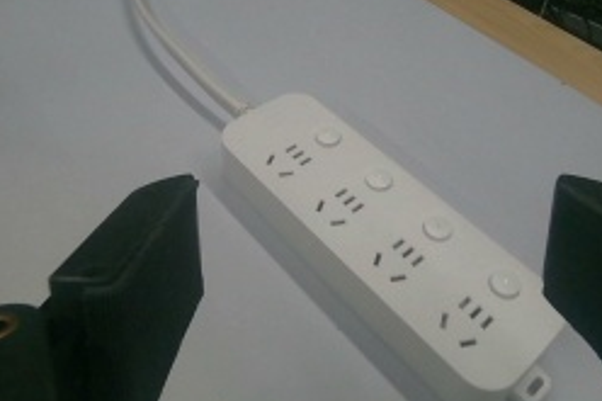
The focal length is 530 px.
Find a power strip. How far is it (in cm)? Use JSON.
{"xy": [430, 283], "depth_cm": 24.3}
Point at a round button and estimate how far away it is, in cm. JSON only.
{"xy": [506, 287], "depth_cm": 24.0}
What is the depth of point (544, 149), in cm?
35.0
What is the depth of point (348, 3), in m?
0.457
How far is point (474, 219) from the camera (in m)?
0.310
